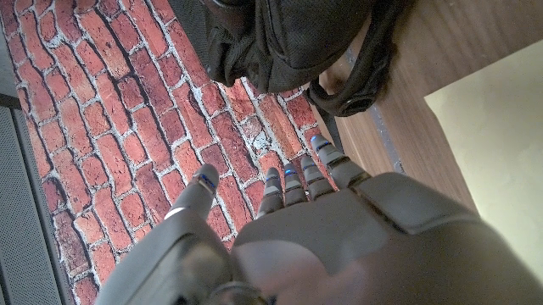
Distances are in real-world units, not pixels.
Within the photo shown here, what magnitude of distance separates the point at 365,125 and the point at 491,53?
6.49 inches

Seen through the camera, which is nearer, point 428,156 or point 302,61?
point 302,61

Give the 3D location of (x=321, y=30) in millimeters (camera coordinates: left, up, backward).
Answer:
(-30, 65, -104)

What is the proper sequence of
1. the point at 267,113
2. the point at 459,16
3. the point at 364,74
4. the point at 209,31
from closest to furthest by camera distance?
the point at 459,16 → the point at 364,74 → the point at 209,31 → the point at 267,113

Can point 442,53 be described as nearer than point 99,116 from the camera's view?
Yes

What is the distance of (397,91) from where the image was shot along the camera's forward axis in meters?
0.18

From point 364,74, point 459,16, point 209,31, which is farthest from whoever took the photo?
point 209,31

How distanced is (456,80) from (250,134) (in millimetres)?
438

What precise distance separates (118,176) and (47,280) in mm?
1093

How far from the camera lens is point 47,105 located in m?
0.59

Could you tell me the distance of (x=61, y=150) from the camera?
1.876 ft

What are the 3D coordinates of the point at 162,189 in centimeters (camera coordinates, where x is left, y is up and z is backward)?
(30.5, -8.6, -54.9)

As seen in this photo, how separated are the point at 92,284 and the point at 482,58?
847 millimetres

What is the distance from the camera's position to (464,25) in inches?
4.47

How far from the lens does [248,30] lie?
0.17 metres

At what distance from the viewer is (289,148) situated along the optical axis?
51.9 cm

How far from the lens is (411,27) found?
14.6 centimetres

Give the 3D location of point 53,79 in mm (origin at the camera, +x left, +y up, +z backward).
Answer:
(665, 224, -587)

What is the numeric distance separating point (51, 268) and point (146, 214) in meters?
1.13

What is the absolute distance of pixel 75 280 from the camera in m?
0.54

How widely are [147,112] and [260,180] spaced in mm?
385

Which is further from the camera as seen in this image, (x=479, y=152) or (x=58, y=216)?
(x=58, y=216)

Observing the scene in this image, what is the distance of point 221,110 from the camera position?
54.2 centimetres
